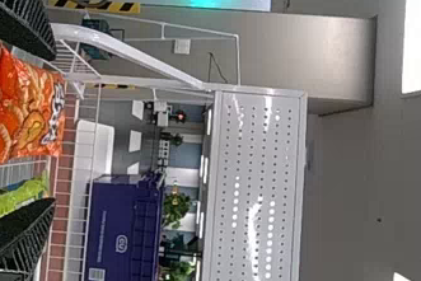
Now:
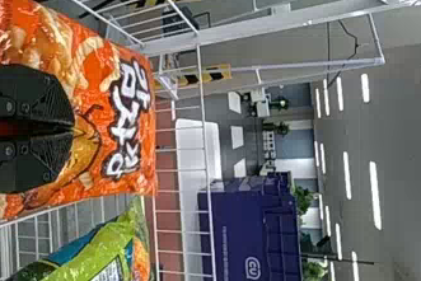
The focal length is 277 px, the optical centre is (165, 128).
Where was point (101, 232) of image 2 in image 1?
[27, 182]
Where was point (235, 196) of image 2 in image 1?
[117, 187]
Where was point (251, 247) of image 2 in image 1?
[122, 227]
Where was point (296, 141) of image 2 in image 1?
[187, 153]
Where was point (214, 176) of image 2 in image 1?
[104, 171]
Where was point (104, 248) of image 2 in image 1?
[28, 190]
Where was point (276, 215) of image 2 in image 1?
[144, 203]
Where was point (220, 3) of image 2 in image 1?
[135, 24]
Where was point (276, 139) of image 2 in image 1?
[170, 148]
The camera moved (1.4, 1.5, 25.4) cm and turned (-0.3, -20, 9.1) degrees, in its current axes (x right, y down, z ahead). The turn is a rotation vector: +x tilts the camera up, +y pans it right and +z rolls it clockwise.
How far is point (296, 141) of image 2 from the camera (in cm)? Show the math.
In image 1: (187, 153)
Lens distortion: small
Corrected for the turn = (187, 153) rotated by (0.3, 20, -9.1) degrees = (295, 142)
Parallax in x = 295 − 296 = -1 px, too small to triangulate
Depth by eye ≈ 961.7 cm
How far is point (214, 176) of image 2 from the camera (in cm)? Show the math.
In image 1: (104, 171)
Lens distortion: small
Corrected for the turn = (104, 171) rotated by (0.3, 20, -9.1) degrees = (209, 170)
Parallax in y = 170 − 176 = -6 px, too small to triangulate
Depth by eye ≈ 115.3 cm
